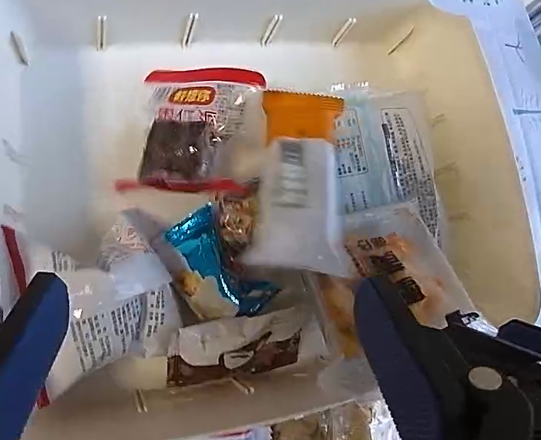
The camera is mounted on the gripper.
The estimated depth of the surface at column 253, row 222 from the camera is 271 mm.
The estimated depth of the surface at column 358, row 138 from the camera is 312 mm.
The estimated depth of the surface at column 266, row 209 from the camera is 258 mm.
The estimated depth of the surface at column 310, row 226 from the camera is 253 mm.
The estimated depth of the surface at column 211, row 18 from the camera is 293 mm.
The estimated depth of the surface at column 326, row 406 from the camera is 215 mm.
